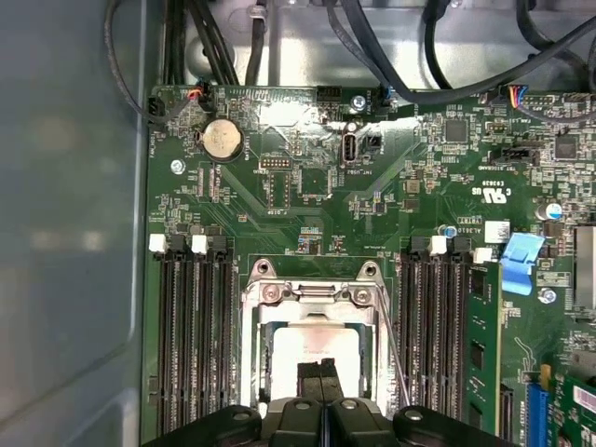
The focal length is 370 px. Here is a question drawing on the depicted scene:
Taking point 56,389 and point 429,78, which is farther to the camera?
point 429,78

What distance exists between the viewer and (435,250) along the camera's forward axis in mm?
173

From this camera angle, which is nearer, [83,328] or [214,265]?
[83,328]

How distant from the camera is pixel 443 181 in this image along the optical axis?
0.633 feet

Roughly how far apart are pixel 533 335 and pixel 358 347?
0.093 metres

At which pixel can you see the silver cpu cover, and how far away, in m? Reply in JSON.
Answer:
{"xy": [311, 295], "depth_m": 0.186}

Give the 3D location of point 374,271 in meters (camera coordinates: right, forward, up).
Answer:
(0.041, 0.191, -0.023)

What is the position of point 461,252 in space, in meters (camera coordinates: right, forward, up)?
(0.081, 0.179, -0.012)

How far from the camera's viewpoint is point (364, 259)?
7.58 inches

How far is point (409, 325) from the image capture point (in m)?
0.189

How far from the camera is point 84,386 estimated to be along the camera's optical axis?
14.6 cm

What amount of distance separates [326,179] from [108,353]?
0.132 m

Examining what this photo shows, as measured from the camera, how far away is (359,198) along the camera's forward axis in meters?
0.193

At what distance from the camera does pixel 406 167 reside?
19.3 centimetres

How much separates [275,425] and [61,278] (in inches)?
3.57

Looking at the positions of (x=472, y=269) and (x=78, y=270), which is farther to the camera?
(x=472, y=269)

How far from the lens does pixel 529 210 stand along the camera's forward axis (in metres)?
0.192

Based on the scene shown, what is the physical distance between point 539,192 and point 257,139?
0.151m
